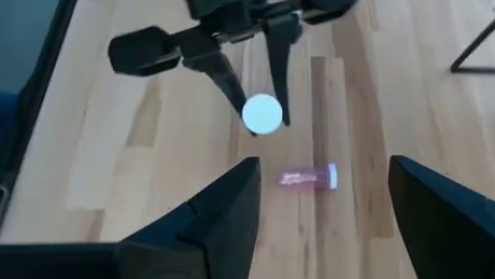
1. If you swept your eyes down from the top edge of the picture, which of the pink bottle at 298,178 or the white cap at 263,114 would you come to first?
The white cap
2. With a depth crop keeping only points closer than some threshold, which of the pink bottle at 298,178 or the white cap at 263,114 could be kept while the other is removed?
The white cap
